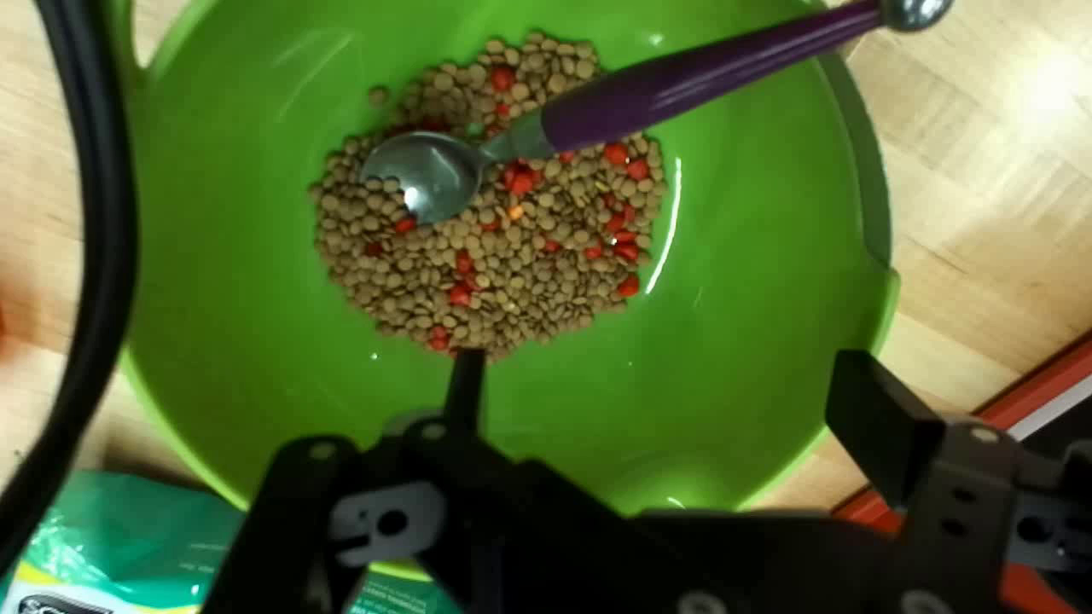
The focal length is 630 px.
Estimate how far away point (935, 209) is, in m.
0.240
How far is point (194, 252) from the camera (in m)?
0.171
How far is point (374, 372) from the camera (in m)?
0.228
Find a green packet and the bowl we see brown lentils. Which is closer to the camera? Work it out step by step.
Green packet: pixel (129, 528), depth ≈ 25.0 cm
Bowl we see brown lentils: pixel (512, 255), depth ≈ 22.3 cm
Comparison: 22.3 < 25.0
Closer: bowl we see brown lentils
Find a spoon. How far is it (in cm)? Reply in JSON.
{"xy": [656, 94], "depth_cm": 11.3}
